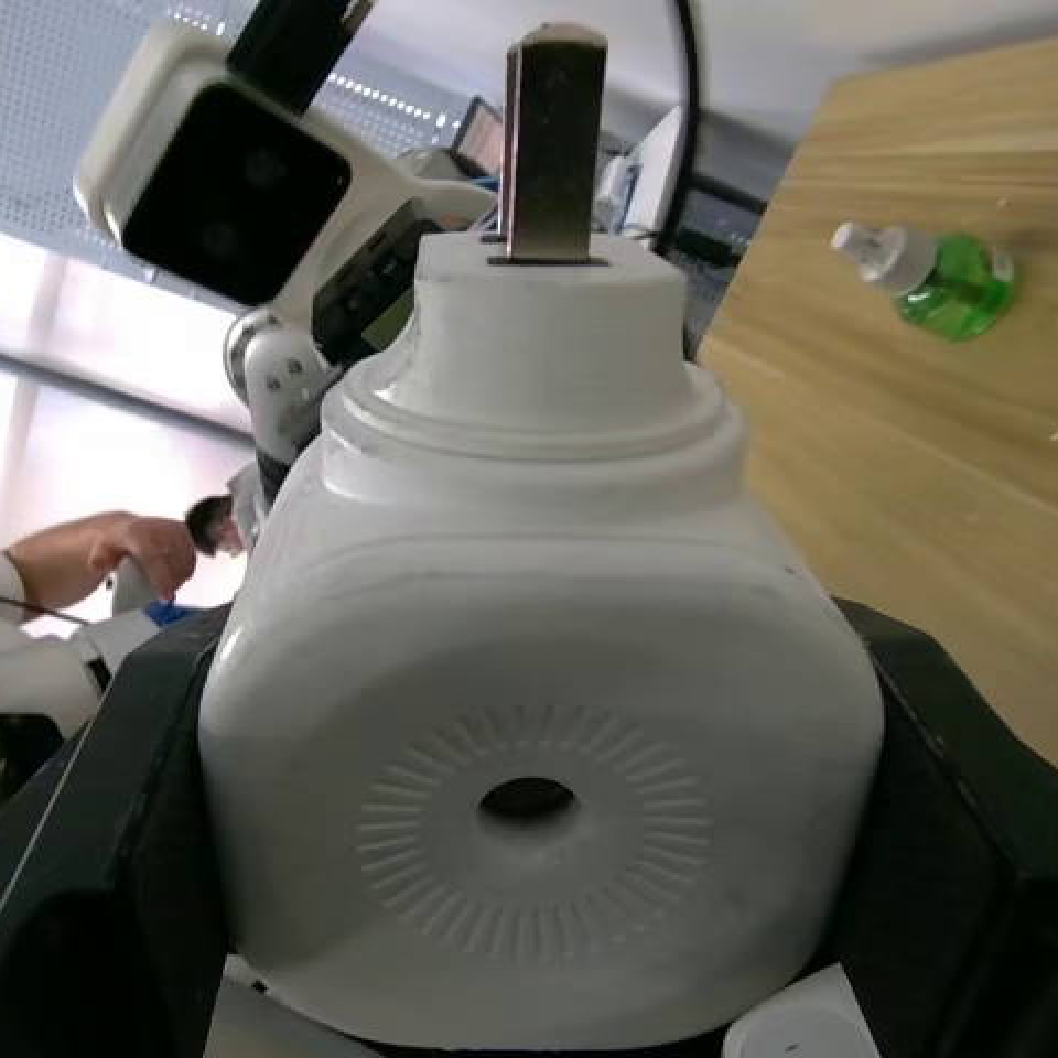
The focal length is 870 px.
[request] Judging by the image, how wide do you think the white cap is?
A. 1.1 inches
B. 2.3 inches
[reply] A
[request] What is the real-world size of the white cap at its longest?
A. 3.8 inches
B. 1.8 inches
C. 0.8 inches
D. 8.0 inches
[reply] B
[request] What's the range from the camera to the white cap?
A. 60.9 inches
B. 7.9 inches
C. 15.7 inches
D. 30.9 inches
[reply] C
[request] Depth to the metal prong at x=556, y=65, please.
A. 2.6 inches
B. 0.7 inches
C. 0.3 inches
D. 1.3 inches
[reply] A
